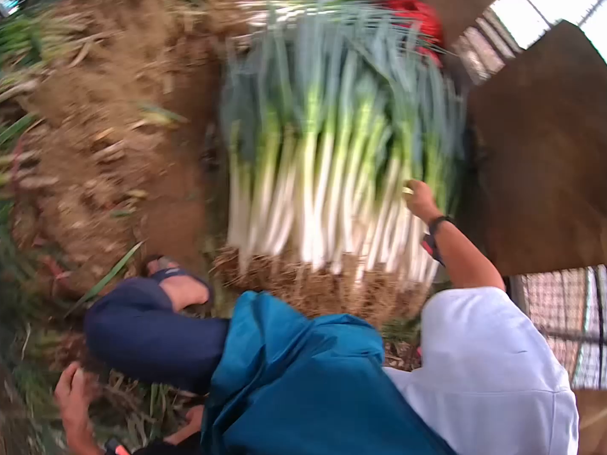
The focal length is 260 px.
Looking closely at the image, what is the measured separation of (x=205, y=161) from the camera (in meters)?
0.846

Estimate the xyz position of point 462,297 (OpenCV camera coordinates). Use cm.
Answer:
(20.5, 8.8, 28.1)

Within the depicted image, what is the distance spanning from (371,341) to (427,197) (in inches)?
14.04

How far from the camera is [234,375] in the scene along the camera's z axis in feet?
1.111

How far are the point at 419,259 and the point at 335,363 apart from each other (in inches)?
22.10

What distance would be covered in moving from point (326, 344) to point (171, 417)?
72.0 centimetres

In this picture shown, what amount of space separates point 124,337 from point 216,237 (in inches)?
18.81

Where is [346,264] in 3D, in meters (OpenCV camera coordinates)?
(0.111, 0.096, 0.664)

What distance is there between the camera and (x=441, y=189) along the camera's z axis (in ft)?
2.469

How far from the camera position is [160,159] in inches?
32.44

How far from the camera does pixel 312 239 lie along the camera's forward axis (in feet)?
2.147

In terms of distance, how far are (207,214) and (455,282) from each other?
2.362ft

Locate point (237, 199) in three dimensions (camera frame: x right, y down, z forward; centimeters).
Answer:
(-19.8, -8.5, 76.0)

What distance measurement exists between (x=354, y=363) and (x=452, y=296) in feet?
0.512

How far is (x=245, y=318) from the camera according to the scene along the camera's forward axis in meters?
0.402

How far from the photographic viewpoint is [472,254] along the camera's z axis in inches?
15.28

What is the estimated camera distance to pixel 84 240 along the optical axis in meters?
0.602

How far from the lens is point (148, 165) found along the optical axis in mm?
799
